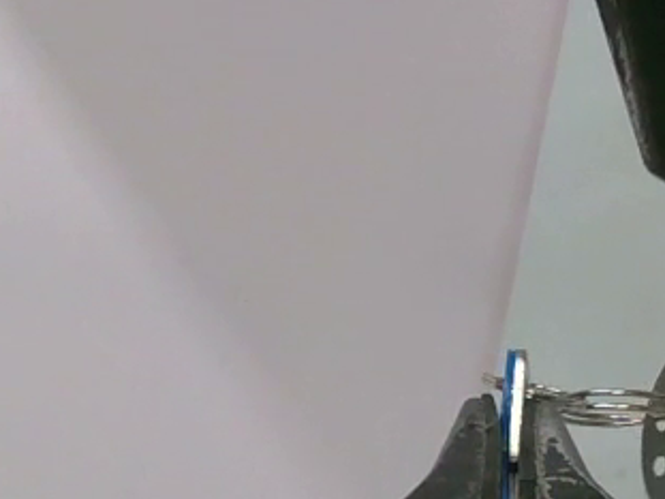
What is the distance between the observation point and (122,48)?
0.72 meters

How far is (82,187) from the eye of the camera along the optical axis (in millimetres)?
696

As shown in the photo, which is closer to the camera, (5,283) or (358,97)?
(5,283)

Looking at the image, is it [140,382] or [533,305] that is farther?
[533,305]

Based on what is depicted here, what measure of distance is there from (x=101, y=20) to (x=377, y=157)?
226 mm

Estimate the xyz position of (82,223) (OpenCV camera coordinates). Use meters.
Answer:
(-0.169, -0.016, 0.692)

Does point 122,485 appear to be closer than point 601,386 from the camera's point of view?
No

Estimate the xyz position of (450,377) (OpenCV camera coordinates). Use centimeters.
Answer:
(10.0, 10.8, 76.9)

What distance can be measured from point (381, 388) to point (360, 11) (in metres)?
0.32

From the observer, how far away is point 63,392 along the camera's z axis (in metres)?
0.67

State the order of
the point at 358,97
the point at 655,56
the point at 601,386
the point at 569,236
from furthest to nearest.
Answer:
the point at 358,97
the point at 569,236
the point at 601,386
the point at 655,56

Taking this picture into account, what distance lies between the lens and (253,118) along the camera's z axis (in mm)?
747

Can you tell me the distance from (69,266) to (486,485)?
0.61 meters

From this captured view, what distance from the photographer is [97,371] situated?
0.68m

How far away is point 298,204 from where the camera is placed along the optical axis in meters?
0.75

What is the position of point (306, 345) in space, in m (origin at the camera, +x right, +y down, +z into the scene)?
(-0.017, 0.075, 0.733)

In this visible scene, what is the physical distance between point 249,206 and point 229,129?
0.198ft

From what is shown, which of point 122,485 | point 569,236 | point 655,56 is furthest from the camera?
point 569,236

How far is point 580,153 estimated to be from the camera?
75.2 centimetres

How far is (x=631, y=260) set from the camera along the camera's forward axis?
0.64 meters

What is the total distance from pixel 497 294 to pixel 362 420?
6.50 inches

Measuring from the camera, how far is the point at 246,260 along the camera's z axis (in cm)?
72.7

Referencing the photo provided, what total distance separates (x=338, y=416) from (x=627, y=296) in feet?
0.81
